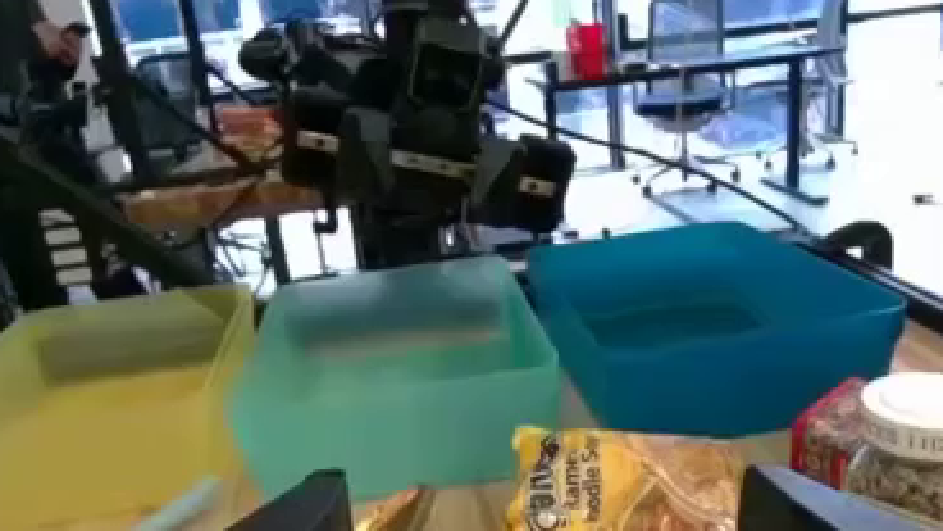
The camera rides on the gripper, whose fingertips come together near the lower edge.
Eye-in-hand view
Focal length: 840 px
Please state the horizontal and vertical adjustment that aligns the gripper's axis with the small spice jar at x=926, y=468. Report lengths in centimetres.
right 13.2 centimetres, down 6.7 centimetres
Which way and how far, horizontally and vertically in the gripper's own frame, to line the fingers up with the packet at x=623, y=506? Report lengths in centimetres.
right 4.9 centimetres, down 12.3 centimetres
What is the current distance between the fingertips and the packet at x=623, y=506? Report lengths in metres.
0.256 metres
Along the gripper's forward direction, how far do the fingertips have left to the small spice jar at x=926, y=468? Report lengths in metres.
0.145 metres
